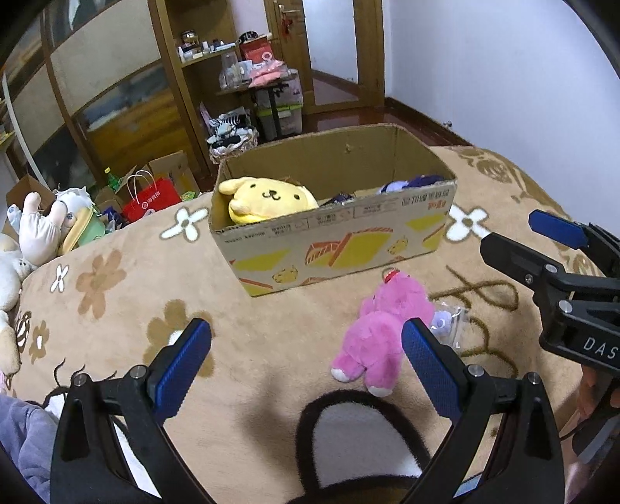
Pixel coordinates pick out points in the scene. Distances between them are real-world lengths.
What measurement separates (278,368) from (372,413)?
101 mm

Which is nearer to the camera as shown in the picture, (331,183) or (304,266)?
(304,266)

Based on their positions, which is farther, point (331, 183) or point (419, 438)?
point (331, 183)

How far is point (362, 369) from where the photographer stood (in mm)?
188

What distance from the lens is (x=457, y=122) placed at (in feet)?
3.823

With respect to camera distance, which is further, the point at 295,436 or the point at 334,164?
the point at 334,164

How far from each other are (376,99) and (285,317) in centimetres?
216.4

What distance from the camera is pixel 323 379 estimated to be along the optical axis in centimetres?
20.5

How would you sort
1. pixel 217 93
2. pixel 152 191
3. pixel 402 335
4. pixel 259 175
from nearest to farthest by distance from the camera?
pixel 402 335 → pixel 259 175 → pixel 152 191 → pixel 217 93

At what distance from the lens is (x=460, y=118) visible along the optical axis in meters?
1.117

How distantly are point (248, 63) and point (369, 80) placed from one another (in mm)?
1198

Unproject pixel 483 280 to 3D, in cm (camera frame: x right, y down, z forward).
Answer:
(21.9, 3.3, 23.6)

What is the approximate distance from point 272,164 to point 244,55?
1459mm

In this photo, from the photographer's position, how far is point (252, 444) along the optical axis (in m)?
0.169

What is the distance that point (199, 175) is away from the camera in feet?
4.094

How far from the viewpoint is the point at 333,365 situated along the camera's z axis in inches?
7.77

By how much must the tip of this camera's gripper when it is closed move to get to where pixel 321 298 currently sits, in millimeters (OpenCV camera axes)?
(17, 14, 129)

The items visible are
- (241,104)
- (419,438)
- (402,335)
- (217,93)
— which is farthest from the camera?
(241,104)

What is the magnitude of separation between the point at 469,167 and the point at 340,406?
466 mm

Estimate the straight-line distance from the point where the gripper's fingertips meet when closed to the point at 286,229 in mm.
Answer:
88

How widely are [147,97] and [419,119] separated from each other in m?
1.850

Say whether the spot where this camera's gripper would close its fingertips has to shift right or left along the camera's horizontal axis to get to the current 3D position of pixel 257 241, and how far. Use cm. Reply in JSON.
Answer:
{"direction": "left", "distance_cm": 4.2}

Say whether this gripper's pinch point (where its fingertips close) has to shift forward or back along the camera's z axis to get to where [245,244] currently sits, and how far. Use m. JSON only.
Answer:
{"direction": "forward", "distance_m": 0.072}

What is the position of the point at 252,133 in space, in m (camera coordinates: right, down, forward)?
(-0.289, -0.638, 1.145)

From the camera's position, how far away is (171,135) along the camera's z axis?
1050 millimetres

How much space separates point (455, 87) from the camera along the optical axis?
1.015m

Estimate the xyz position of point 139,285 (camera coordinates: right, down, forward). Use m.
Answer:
(-0.258, 0.049, 0.303)
